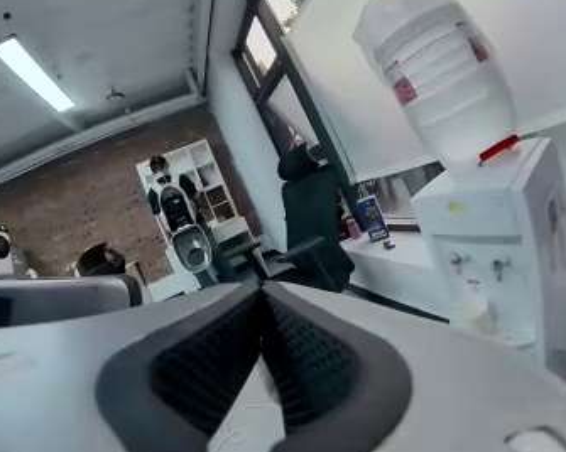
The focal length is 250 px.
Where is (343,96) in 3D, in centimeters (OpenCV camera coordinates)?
(41.1, -81.7, 148.9)

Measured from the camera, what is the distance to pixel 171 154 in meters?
2.914

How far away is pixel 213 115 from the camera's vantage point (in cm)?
317.1

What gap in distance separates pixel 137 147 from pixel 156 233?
3.804 feet

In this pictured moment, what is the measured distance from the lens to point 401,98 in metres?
0.535

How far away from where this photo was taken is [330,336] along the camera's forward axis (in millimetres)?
73

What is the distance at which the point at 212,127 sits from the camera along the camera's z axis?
3.176 meters

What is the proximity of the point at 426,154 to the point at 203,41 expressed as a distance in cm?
232.7

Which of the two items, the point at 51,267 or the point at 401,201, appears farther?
the point at 51,267

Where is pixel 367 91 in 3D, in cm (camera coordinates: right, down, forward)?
(50.6, -74.9, 130.1)

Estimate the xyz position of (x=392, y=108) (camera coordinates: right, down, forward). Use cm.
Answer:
(60.7, -60.3, 122.4)

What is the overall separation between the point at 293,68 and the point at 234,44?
3.762ft

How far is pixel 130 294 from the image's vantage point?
0.376ft

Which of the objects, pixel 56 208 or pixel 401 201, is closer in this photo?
pixel 401 201

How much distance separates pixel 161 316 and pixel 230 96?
2789 millimetres

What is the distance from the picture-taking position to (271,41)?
163.0 centimetres

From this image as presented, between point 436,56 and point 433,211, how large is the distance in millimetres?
349

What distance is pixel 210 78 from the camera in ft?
8.731

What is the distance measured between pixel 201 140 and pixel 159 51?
124.6 centimetres

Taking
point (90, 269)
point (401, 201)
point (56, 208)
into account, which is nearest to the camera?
point (90, 269)

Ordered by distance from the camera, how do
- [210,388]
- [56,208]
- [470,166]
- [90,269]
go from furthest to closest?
[56,208]
[90,269]
[470,166]
[210,388]

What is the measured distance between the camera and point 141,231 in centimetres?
304.3

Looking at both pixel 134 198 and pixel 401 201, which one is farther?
pixel 134 198
